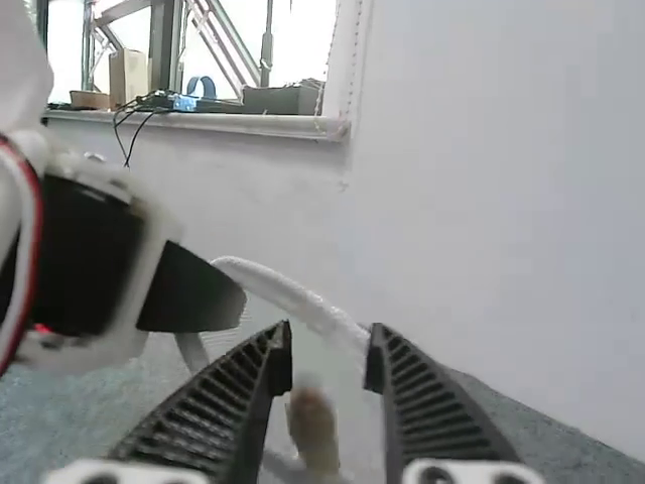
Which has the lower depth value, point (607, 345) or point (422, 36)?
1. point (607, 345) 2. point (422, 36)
1
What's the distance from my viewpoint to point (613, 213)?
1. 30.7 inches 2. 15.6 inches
2
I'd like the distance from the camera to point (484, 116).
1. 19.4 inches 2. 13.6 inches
1
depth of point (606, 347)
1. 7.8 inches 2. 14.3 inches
2
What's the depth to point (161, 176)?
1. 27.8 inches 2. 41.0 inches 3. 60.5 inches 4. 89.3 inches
2
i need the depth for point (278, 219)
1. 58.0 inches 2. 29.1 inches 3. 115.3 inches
2
